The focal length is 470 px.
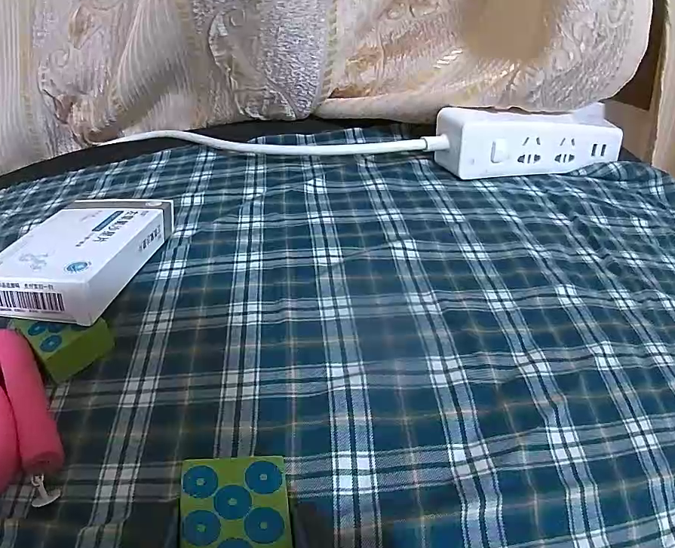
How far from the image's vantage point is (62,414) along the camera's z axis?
0.474 feet

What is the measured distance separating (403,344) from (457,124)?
7.11 inches

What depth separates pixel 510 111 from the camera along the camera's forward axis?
0.310 meters

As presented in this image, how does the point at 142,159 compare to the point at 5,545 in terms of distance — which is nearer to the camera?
the point at 5,545

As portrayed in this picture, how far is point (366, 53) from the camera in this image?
346 mm

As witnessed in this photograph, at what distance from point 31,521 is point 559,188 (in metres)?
0.361

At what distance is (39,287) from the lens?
15.4 centimetres

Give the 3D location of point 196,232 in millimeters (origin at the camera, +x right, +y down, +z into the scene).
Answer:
(-76, -24, 248)

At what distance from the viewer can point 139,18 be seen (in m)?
0.296

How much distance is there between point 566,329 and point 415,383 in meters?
0.081

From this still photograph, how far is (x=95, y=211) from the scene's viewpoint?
220 millimetres

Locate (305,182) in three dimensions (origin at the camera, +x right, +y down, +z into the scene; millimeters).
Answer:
(-18, -58, 289)

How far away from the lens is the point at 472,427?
14.6cm

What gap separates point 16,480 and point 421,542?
136mm

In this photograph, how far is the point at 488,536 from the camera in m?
0.114

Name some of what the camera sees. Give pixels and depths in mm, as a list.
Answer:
- white power strip (532, 148): 315 mm

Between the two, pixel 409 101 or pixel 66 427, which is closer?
pixel 66 427

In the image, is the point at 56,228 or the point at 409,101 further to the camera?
the point at 409,101
